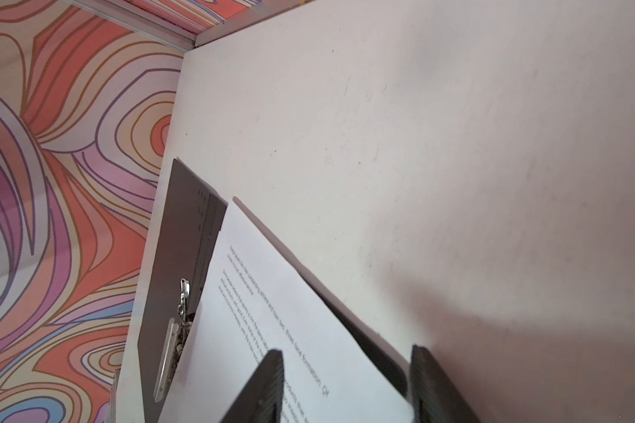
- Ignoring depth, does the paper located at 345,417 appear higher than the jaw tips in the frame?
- no
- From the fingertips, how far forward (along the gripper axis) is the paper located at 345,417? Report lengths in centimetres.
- 0.6 centimetres
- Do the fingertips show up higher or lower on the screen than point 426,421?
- higher
